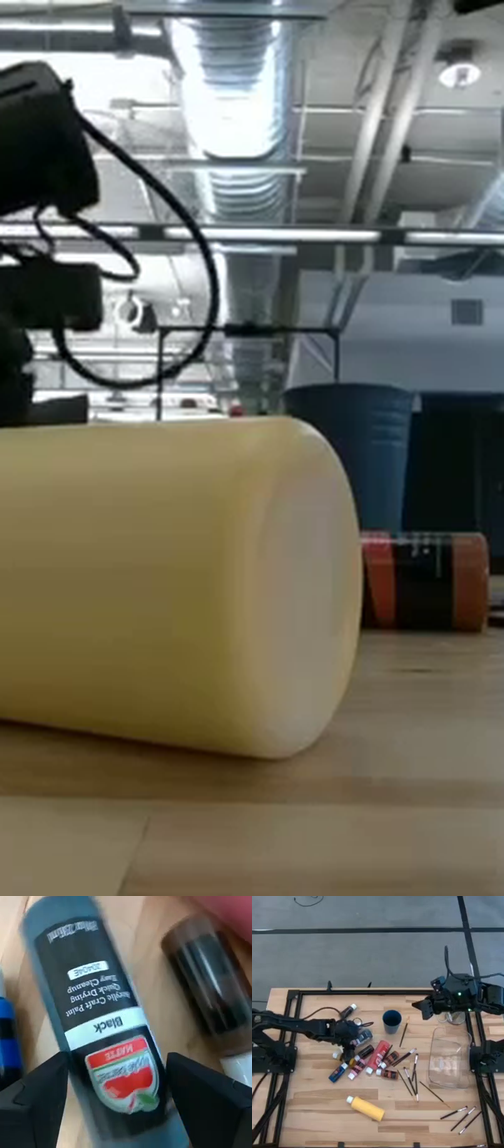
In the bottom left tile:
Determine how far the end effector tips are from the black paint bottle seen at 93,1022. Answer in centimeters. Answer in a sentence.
Distance from the claw tips to the black paint bottle seen at 93,1022 is estimated at 2.7 cm.
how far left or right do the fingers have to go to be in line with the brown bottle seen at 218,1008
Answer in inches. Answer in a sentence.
To line the gripper up with the brown bottle seen at 218,1008, it needs to move 1.9 in right.
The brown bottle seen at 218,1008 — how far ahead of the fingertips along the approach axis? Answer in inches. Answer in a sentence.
Projected onto the approach axis, the distance from the fingertips to the brown bottle seen at 218,1008 comes to 0.5 in.
